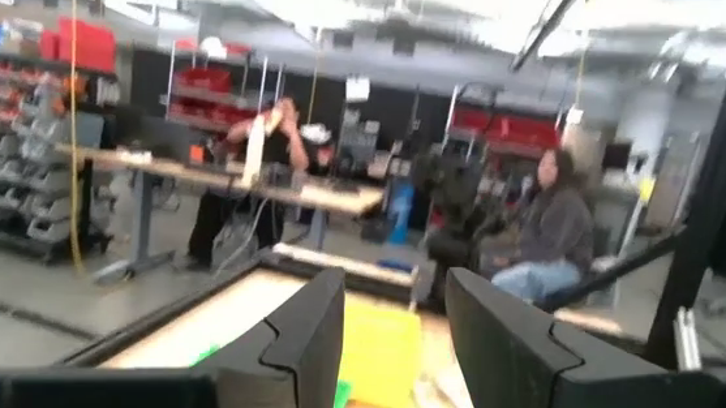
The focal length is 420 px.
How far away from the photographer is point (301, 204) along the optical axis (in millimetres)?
2088

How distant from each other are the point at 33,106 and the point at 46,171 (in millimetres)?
381

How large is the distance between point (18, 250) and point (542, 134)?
14.879 feet

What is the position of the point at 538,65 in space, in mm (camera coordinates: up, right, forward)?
(1396, 1779, 4306)

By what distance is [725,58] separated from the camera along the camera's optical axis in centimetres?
364.6

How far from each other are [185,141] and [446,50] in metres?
2.989

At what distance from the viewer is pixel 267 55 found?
4610mm

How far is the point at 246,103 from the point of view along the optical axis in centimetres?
471.1

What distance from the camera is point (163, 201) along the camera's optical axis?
4233 millimetres

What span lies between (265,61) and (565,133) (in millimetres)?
3234

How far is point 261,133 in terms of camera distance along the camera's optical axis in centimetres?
253.8

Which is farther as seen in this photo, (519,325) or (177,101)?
(177,101)

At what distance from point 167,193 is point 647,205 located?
446.1cm

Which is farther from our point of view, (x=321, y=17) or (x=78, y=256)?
(x=321, y=17)

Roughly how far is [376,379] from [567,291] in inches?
17.06

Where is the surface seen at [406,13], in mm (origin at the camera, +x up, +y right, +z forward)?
(1858, 419, 4169)

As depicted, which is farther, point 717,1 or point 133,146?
point 717,1

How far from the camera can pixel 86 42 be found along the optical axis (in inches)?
97.16

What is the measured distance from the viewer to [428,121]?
4464 millimetres

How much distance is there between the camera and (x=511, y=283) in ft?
7.093

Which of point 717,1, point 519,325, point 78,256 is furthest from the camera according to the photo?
point 717,1

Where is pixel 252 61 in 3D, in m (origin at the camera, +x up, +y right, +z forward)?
(1.555, -1.215, 4.650)

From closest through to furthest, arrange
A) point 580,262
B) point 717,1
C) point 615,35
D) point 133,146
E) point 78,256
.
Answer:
point 580,262
point 133,146
point 78,256
point 717,1
point 615,35
